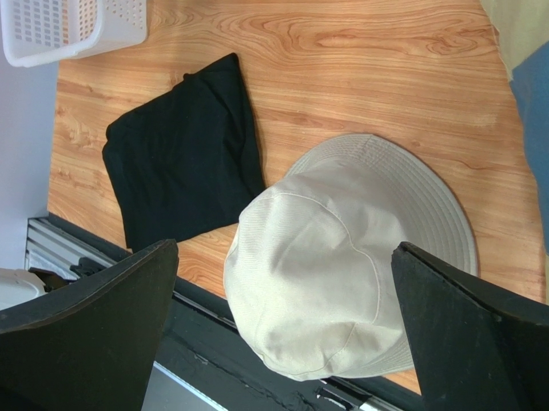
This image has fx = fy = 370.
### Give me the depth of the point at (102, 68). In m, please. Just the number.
0.647

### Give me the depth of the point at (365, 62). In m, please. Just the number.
0.402

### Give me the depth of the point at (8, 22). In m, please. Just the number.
0.601

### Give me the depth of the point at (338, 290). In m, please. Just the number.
0.283

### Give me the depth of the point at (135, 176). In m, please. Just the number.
0.598

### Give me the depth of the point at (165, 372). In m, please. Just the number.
0.605

